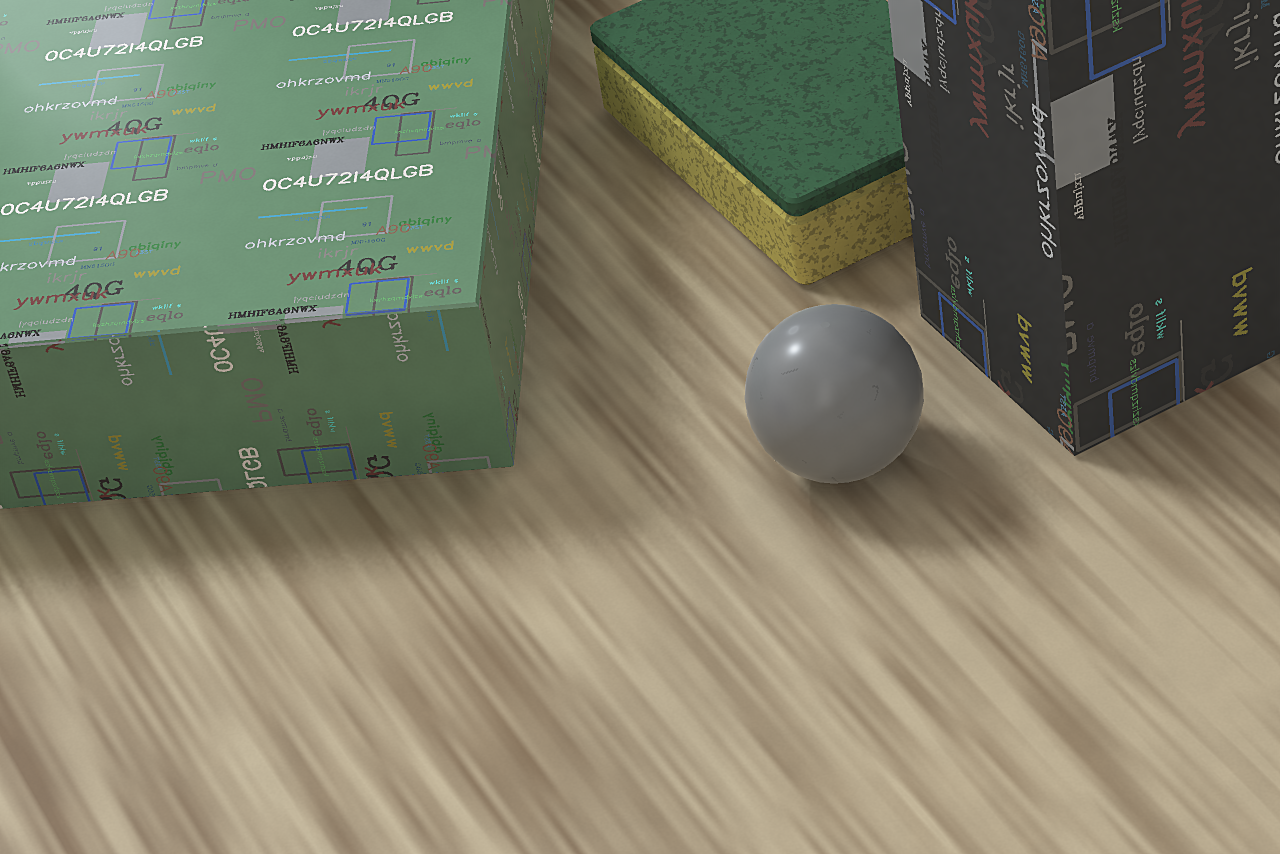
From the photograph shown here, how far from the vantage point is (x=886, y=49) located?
0.878 metres

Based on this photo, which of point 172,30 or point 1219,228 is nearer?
point 1219,228

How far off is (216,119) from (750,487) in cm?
17.6

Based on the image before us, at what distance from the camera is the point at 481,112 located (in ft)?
2.757

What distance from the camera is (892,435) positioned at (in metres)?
0.773

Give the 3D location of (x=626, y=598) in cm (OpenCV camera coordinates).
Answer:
(-0.3, 4.0, 77.4)

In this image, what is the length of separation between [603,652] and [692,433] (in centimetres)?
7.7

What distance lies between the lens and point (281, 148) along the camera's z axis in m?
0.840

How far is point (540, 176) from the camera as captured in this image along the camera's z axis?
2.972 feet

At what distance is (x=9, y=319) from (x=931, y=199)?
8.92 inches

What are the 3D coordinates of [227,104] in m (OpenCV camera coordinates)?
(-0.108, -0.084, 0.859)

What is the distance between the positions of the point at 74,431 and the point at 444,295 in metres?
0.102

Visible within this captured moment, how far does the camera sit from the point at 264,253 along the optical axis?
80.7 cm

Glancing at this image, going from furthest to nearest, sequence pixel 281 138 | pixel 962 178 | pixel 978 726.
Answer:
pixel 281 138
pixel 962 178
pixel 978 726

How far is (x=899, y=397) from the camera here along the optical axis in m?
0.771

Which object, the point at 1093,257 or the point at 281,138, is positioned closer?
the point at 1093,257

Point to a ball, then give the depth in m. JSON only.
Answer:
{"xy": [834, 393], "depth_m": 0.765}

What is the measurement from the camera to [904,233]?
0.859 meters
